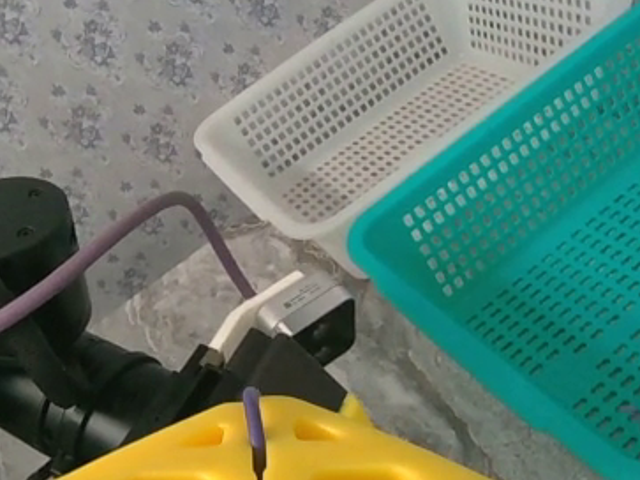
| pixel column 59, row 103 distance from lens | 25.7 inches. |
| range pixel column 203, row 156 to pixel column 11, row 413 | 15.4 inches. |
| distance from camera to pixel column 11, row 413 | 11.3 inches. |
| farther target (pixel column 203, row 156, pixel column 445, row 16) | Pixel column 445, row 16. |
| depth at pixel column 90, row 157 | 27.3 inches. |
